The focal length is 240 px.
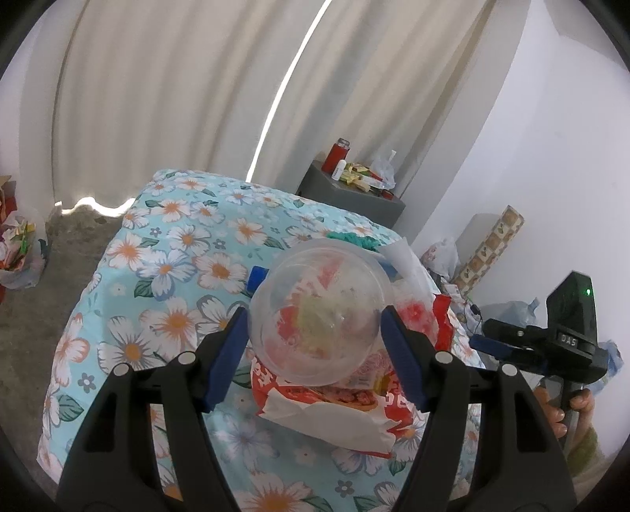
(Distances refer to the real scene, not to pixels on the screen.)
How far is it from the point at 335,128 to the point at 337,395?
128.4 centimetres

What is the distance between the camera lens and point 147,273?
0.702 ft

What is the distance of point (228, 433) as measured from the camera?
139 mm

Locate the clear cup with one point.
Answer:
(321,311)

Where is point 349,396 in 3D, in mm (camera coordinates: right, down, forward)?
(32, 143, 205)

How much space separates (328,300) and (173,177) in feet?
1.42

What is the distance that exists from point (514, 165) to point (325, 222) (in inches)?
68.36

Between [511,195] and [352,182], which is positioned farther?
[511,195]

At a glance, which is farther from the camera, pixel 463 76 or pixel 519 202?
pixel 519 202

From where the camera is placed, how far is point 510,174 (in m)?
1.29

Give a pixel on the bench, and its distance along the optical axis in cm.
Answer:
(165, 252), 25.0 cm

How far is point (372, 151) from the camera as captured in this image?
4.526 ft

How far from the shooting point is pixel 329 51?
796 millimetres

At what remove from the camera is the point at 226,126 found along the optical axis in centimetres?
88.9

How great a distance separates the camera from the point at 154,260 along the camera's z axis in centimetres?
23.3

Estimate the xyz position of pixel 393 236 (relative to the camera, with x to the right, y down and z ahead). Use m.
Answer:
(0.208, -0.037, 0.628)

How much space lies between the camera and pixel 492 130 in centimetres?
102.2

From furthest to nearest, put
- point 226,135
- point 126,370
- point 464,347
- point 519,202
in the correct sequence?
point 519,202 → point 226,135 → point 464,347 → point 126,370

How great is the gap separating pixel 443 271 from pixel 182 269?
1641mm
